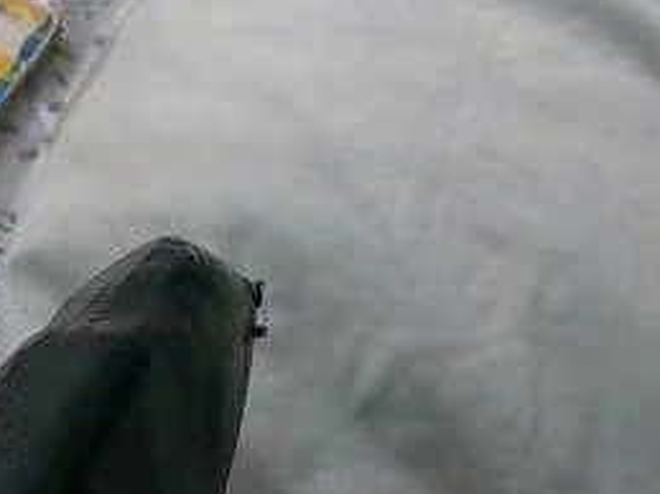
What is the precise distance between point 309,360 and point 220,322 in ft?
0.48

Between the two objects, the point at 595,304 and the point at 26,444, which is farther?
the point at 595,304

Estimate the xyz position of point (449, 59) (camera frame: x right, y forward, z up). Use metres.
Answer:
(0.029, 0.248, 0.044)

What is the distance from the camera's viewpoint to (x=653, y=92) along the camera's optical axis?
0.23 m

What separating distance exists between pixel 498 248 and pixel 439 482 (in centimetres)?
5.6

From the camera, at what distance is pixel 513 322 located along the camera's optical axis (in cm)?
22.5

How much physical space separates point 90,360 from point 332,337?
164mm

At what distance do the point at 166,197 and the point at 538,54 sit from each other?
0.09m

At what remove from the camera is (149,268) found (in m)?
0.09

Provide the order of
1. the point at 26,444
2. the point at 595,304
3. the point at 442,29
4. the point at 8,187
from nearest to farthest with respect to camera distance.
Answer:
the point at 26,444 < the point at 595,304 < the point at 442,29 < the point at 8,187

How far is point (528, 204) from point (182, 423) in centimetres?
15.8

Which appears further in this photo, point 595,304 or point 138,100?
point 138,100

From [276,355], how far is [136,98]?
0.07 meters

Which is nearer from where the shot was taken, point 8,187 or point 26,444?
point 26,444

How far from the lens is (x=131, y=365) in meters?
0.08

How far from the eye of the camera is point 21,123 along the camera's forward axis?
394 millimetres

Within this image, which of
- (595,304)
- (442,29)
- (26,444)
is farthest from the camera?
(442,29)

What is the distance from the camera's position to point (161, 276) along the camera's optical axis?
0.301 ft

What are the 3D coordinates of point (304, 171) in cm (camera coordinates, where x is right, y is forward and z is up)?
(-0.5, 24.3, 1.7)

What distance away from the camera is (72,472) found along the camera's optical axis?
6.6cm

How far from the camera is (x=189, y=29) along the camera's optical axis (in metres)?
0.28

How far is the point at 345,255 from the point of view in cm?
23.6

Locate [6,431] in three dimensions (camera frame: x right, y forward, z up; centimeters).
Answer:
(-2.0, 6.9, -1.2)
